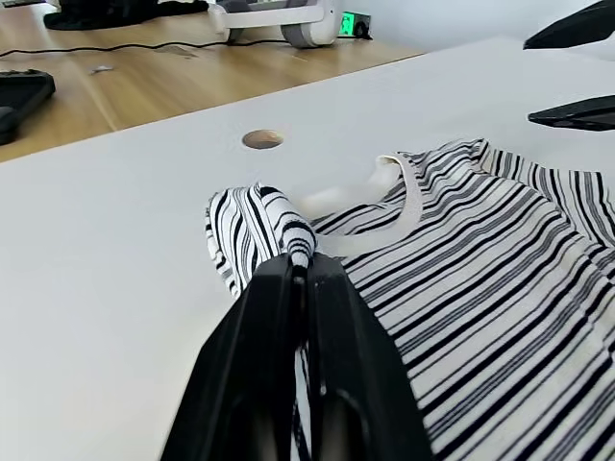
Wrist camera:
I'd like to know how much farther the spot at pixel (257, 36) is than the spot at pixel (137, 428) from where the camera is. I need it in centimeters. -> 54.5 cm.
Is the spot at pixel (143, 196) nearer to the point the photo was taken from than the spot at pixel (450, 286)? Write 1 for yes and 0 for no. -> 0
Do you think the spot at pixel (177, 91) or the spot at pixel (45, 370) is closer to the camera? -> The spot at pixel (45, 370).
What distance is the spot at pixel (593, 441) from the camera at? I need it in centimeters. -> 12.8 cm.
